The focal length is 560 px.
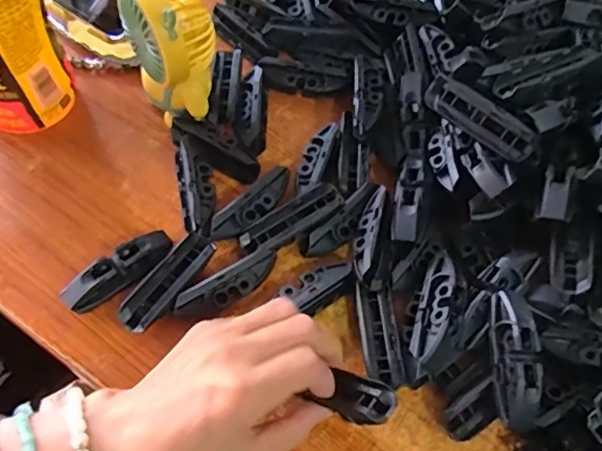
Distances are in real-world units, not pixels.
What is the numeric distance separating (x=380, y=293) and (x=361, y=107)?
0.435 ft

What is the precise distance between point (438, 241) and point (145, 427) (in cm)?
21.8

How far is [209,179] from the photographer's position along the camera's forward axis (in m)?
0.385

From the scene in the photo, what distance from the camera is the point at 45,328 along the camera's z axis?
0.334m

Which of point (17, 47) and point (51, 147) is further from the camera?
point (51, 147)

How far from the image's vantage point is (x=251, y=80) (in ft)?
1.391

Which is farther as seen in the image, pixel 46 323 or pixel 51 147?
pixel 51 147

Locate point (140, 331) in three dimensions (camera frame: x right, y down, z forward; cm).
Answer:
(-9.6, 6.3, 33.2)

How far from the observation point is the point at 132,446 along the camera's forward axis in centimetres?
25.7

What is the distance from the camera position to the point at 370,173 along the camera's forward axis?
0.402m

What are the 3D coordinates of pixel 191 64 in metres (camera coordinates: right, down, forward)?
(-0.070, -0.103, 0.357)

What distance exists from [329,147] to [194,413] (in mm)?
212

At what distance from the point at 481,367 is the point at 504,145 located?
5.28 inches

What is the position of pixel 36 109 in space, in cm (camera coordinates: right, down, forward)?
(-18.3, -8.1, 38.2)

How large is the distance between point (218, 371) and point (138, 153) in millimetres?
203

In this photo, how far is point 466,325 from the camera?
0.336m

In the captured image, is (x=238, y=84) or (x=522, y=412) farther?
(x=238, y=84)

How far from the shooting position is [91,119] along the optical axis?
0.410m

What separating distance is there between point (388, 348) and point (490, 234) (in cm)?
10.7

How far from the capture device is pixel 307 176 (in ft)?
1.280

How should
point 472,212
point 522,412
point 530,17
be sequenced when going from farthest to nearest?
point 530,17, point 472,212, point 522,412

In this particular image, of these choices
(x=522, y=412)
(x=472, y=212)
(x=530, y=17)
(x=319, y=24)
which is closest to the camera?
(x=522, y=412)

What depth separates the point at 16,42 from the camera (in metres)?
0.337
